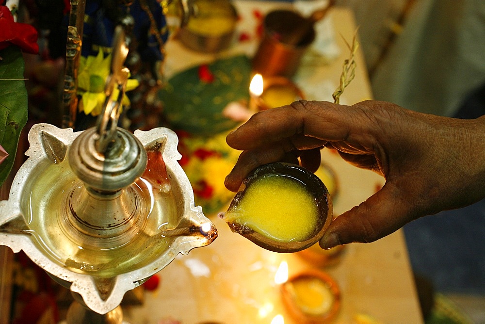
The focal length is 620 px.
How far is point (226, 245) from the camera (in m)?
0.575
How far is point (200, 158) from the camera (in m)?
0.612
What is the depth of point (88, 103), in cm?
43.1
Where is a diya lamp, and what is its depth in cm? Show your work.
Location: (272, 92)
Edge pixels: (250, 93), (301, 91)
Apparent size = √((301 − 250)² + (93 − 91)²) = 51 px
Physical size ≈ 5.4 cm
Distance from the camera = focal length × physical size ÷ apparent size = 620 × 5.4 ÷ 51 = 65.6 cm
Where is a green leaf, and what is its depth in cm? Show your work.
Location: (206, 97)
Edge pixels: (167, 120), (250, 69)
Apparent size = √((250 − 167)² + (120 − 69)²) = 97 px
Physical size ≈ 10.3 cm
Distance from the camera = focal length × physical size ÷ apparent size = 620 × 10.3 ÷ 97 = 65.8 cm
